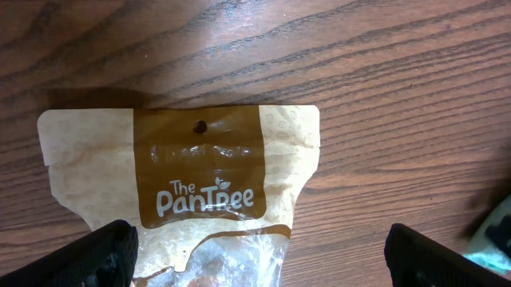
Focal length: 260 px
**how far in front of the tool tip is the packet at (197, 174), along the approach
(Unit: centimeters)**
4.6 cm forward.

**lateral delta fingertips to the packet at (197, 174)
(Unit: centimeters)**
Estimate: 3.1 cm to the left.

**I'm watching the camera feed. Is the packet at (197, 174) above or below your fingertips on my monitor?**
In the photo, the packet at (197, 174) is above the fingertips.

